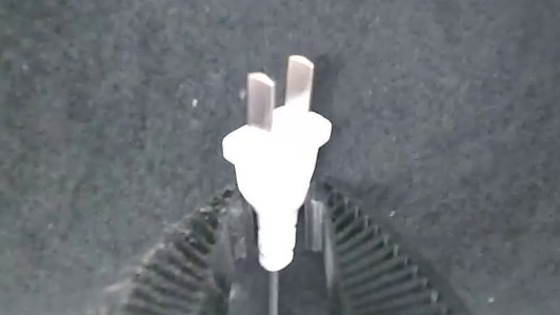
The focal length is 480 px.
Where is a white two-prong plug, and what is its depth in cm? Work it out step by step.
Location: (273, 152)
Endpoints: (223, 144), (312, 172)
Apparent size = sqrt((312 - 223)^2 + (172 - 144)^2) = 93 px
Physical size: about 2.1 cm
Depth = focal length * physical size / apparent size = 480 * 2.1 / 93 = 10.8 cm
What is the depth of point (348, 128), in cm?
11.2
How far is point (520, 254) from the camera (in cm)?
12.4
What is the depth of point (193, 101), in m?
0.109
